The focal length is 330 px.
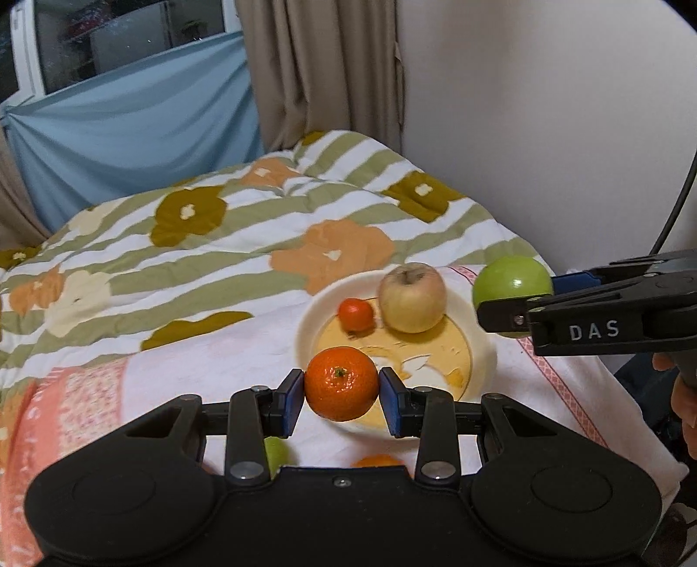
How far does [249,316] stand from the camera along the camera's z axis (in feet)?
2.012

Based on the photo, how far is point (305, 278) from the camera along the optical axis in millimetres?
682

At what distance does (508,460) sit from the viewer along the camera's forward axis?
2.39 inches

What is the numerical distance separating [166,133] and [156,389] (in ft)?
4.143

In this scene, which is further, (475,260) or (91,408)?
(475,260)

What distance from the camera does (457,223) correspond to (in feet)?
2.461

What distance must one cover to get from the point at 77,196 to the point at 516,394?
5.503ft

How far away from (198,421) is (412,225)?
2.507 feet

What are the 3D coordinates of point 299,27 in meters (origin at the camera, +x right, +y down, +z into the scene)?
(-0.147, -0.946, 0.808)

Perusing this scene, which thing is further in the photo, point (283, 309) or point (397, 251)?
point (397, 251)

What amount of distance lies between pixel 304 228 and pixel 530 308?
70.8 cm

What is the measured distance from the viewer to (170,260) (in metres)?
0.734

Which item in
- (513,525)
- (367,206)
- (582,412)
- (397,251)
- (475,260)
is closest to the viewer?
(513,525)

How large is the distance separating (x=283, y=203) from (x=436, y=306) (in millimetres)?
630

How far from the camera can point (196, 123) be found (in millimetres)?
1133

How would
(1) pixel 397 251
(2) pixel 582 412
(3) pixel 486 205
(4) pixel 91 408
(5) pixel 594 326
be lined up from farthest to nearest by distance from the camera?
(3) pixel 486 205, (1) pixel 397 251, (4) pixel 91 408, (2) pixel 582 412, (5) pixel 594 326

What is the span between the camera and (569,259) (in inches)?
30.76

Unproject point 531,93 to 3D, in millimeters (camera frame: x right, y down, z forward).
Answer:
(531, -587, 654)

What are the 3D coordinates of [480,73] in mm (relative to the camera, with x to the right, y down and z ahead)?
(443, -737, 777)

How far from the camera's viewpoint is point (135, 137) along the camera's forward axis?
103.7 centimetres

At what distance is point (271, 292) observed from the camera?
654 millimetres

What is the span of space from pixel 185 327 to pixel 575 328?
65.1 centimetres

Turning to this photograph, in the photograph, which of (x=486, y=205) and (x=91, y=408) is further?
(x=486, y=205)
